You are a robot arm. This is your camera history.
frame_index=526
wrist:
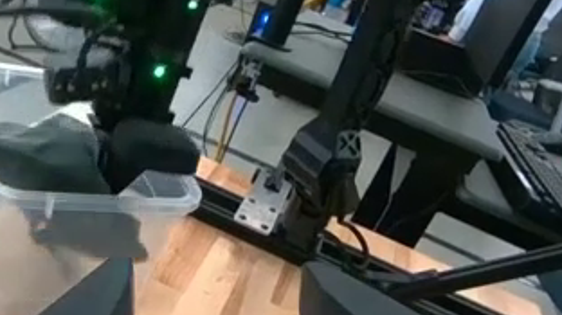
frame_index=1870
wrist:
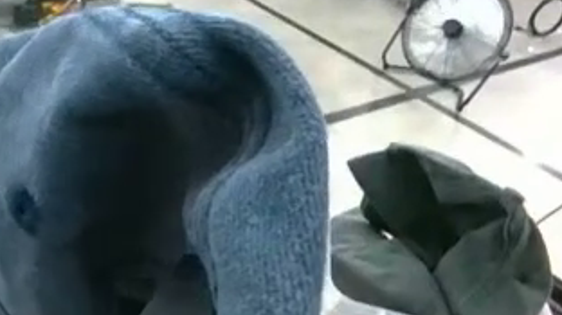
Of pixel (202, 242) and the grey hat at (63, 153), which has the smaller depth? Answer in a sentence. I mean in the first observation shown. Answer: The grey hat at (63, 153) is nearer the lens.
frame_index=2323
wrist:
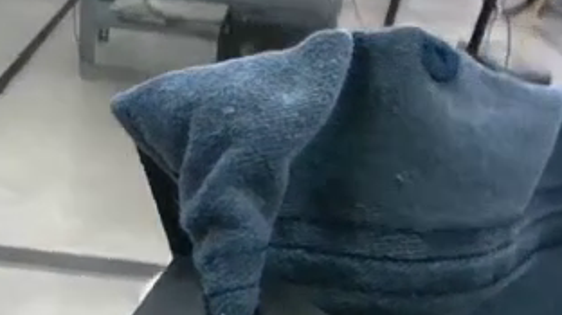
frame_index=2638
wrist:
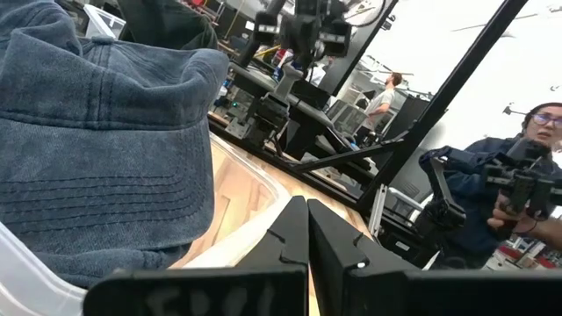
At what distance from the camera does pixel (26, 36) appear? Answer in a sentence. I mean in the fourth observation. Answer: That's 6.8 inches.
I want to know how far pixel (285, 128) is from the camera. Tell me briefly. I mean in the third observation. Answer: Around 3.9 inches.
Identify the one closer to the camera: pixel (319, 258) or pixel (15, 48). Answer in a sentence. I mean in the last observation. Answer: Pixel (319, 258) sits closer.
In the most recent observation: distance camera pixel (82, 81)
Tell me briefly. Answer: Looks like 7.3 inches.
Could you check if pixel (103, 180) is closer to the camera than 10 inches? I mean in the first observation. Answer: No
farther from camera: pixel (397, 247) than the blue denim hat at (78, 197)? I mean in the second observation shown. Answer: Yes
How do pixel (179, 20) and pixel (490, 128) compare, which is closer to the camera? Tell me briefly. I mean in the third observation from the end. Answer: Looks like pixel (179, 20).
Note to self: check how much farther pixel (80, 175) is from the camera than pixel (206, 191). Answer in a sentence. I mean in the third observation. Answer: Depth difference is 77.3 inches.
